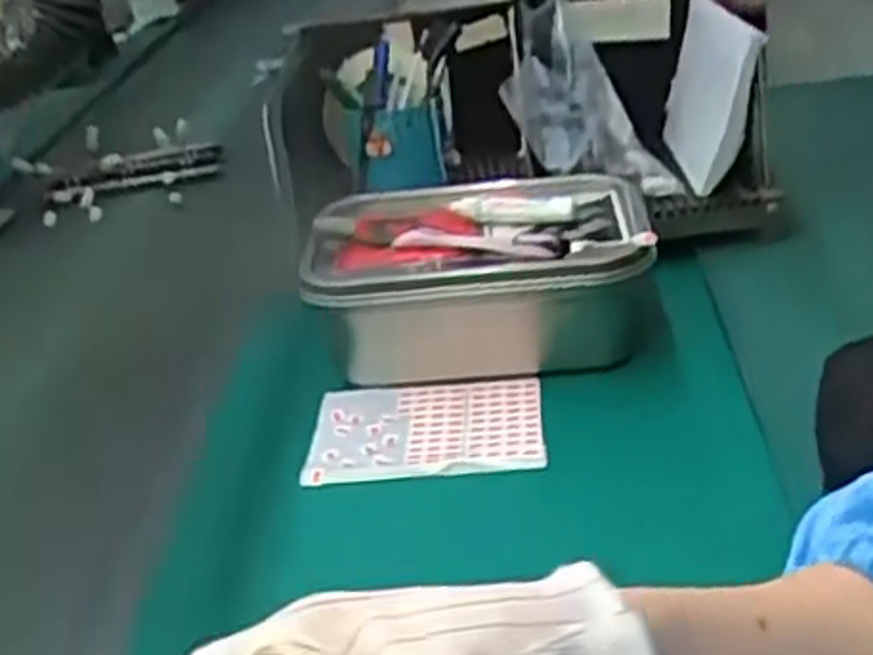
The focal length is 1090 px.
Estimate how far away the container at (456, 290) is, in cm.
78.7
